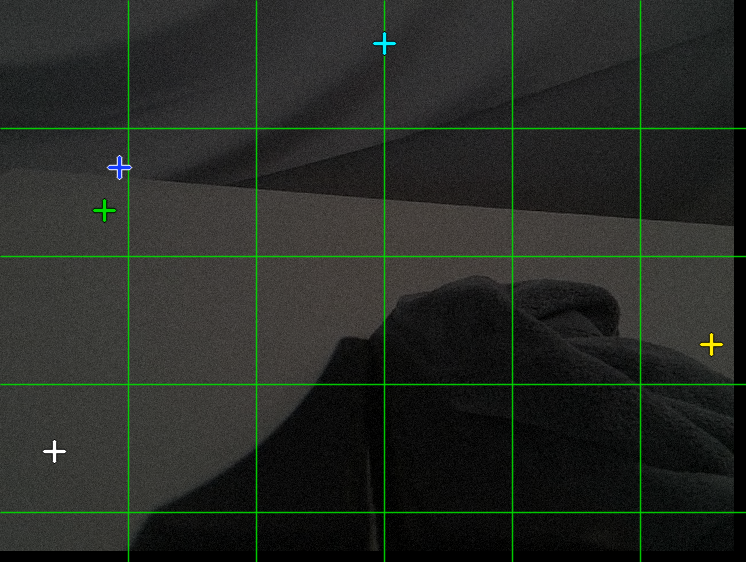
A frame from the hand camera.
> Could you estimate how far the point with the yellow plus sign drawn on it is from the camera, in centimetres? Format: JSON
{"result_cm": 46}
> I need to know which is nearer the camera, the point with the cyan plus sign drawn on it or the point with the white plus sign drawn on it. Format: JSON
{"result": "point with the white plus sign drawn on it"}
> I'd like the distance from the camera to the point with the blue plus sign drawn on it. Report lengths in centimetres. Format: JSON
{"result_cm": 109}
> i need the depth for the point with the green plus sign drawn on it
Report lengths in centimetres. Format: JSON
{"result_cm": 63}
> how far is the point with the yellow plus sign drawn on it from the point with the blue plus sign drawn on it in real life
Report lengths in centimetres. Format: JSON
{"result_cm": 101}
